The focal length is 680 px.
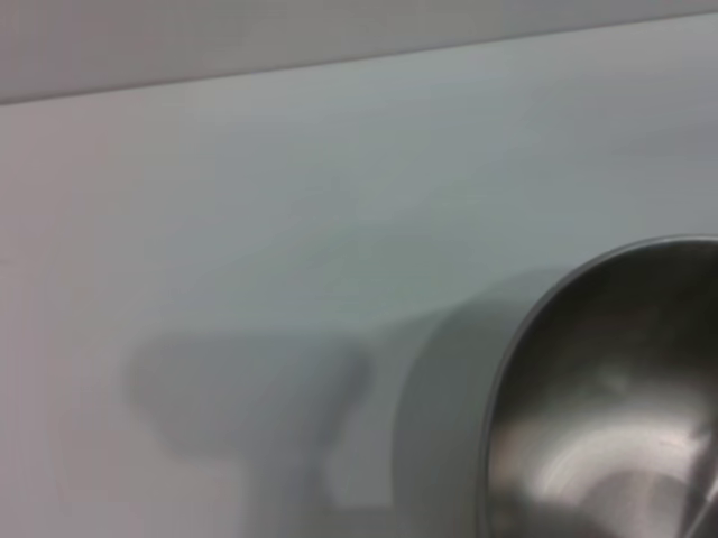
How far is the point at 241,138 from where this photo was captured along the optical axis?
375mm

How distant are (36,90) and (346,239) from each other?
190 millimetres

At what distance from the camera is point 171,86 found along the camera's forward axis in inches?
15.33

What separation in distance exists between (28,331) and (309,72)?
21.0 cm

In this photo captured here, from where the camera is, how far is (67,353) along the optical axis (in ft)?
1.022

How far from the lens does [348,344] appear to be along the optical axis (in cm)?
32.0

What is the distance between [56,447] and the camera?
0.953 ft

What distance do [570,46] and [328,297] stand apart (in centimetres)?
24.7

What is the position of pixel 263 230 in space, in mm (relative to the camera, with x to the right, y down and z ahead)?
(-45, -21, 345)

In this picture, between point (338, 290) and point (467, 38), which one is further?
point (467, 38)

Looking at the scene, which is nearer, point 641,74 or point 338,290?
point 338,290

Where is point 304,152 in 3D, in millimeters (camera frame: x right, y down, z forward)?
(-26, -65, 374)

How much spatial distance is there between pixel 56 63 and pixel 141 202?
88mm

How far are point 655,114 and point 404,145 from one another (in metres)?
0.160

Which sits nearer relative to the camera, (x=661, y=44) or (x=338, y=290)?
(x=338, y=290)

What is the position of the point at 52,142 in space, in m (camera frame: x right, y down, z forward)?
(-0.160, -0.069, 0.369)

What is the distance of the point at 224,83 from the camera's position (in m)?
0.394

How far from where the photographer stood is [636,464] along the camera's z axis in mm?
306

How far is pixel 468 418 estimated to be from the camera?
313 millimetres

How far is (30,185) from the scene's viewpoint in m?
0.355

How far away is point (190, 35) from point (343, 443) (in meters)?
0.226
